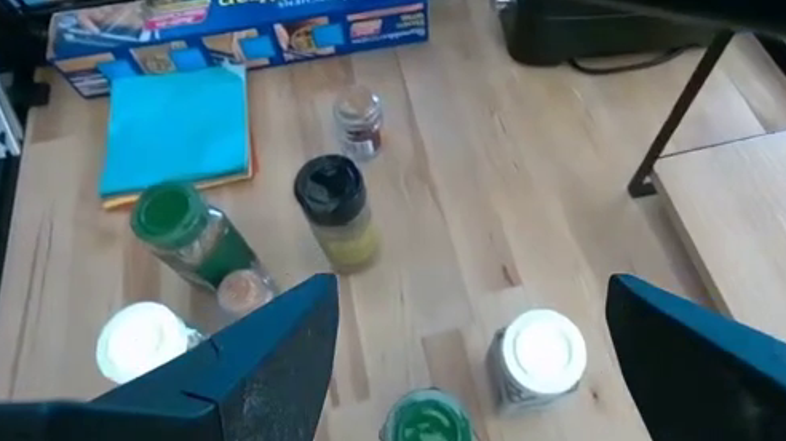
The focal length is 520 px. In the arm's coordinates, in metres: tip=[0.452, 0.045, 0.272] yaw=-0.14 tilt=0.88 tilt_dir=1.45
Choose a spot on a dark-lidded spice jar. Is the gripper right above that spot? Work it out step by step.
Dark-lidded spice jar: at (329, 189)
Spot straight below the gripper: (458, 416)
Gap right in the image ≈ -0.076 m
Gap up in the image ≈ 0.133 m
Image right, in the arm's axes = (cos(yaw), sin(yaw)) = (cos(-0.14), sin(-0.14)) = (0.990, -0.140)
Image up, in the arm's axes = (-sin(yaw), cos(yaw)) = (0.140, 0.990)
Move = gap right · image right + gap up · image up = -0.076 · (0.990, -0.140) + 0.133 · (0.140, 0.990) = (-0.057, 0.142) m
New position = tip + move = (0.452, 0.045) + (-0.057, 0.142) = (0.395, 0.187) m
Distance to move = √((-0.057)² + 0.142²) = 0.153 m
Lined up (within 0.02 m)? 0.153 ≥ 0.02, so no
